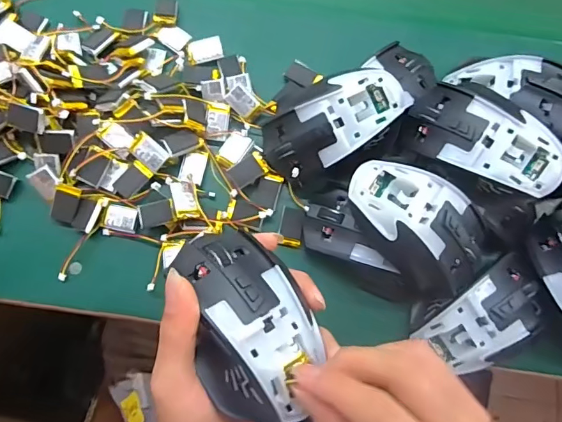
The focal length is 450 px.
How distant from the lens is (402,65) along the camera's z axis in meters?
0.385

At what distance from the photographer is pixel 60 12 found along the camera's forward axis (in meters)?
0.418

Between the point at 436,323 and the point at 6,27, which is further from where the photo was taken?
the point at 6,27

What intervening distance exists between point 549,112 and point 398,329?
205 millimetres

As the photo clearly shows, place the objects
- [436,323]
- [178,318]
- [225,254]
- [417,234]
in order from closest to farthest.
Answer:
[178,318] → [225,254] → [417,234] → [436,323]

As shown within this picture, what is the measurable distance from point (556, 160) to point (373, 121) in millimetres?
130

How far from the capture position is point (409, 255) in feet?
1.072

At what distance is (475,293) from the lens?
0.343 m

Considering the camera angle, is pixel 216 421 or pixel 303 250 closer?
pixel 216 421

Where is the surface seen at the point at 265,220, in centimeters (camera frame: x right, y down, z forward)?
(-1.3, 0.8, 39.3)

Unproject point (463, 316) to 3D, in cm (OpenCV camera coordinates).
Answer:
(13.8, 7.9, 34.1)

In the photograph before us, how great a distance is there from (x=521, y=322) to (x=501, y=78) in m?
0.199

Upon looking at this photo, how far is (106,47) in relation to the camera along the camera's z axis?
0.405m

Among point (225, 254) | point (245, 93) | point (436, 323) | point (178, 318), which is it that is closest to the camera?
point (178, 318)

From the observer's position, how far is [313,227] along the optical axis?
0.370 m

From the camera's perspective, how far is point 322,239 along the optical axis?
36.4 cm

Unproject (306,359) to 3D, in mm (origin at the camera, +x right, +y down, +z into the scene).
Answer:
(14, 83, 254)

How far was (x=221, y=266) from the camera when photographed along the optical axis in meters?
0.256

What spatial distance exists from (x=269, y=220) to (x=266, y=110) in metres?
0.095

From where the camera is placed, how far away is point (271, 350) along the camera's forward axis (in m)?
0.244

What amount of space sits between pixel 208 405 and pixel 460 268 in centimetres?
20.7

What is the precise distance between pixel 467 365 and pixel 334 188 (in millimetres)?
171
